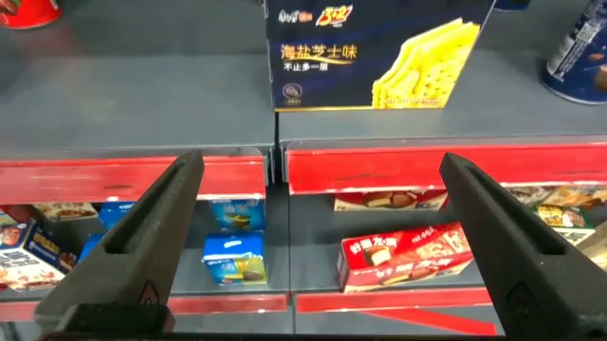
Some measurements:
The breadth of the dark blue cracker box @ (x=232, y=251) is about 9.0 cm.
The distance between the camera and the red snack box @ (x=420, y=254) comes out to 47.0 cm.
